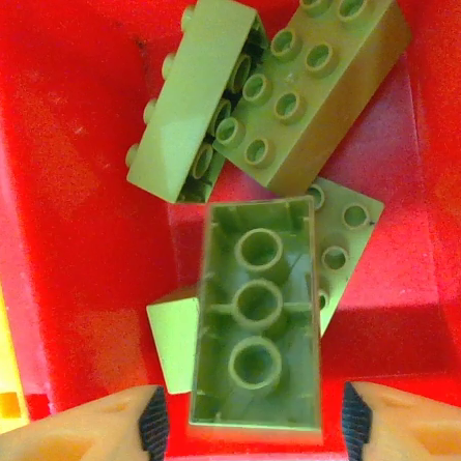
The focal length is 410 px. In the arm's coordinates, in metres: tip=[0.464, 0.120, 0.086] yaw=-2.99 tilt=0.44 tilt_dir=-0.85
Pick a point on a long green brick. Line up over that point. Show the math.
Long green brick: at (257, 372)
Where the gripper would land: (264, 383)
Error right in the image ≈ -0.002 m
Error up in the image ≈ 0.002 m
Image right, in the arm's axes = (cos(yaw), sin(yaw)) = (cos(-2.99), sin(-2.99)) = (-0.989, -0.151)
Image up, in the arm's axes = (-sin(yaw), cos(yaw)) = (0.151, -0.989)
Move = error right × image right + error up × image up = -0.002 × (-0.989, -0.151) + 0.002 × (0.151, -0.989) = (0.002, -0.002) m
Target = tip + move = (0.464, 0.120) + (0.002, -0.002) = (0.466, 0.118) m
Length of the move = √(0.002² + (-0.002)²) = 0.003 m
Lined up to begin with (within 0.02 m)? 0.003 < 0.02, so yes
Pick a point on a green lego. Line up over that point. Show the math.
Green lego: at (327, 61)
Where the gripper would land: (264, 383)
Error right in the image ≈ 0.015 m
Error up in the image ≈ 0.087 m
Image right, in the arm's axes = (cos(yaw), sin(yaw)) = (cos(-2.99), sin(-2.99)) = (-0.989, -0.151)
Image up, in the arm's axes = (-sin(yaw), cos(yaw)) = (0.151, -0.989)
Move = error right × image right + error up × image up = 0.015 × (-0.989, -0.151) + 0.087 × (0.151, -0.989) = (-0.002, -0.088) m
Target = tip + move = (0.464, 0.120) + (-0.002, -0.088) = (0.462, 0.032) m
Length of the move = √((-0.002)² + (-0.088)²) = 0.088 m
Lined up to begin with (within 0.02 m)? 0.088 ≥ 0.02, so no
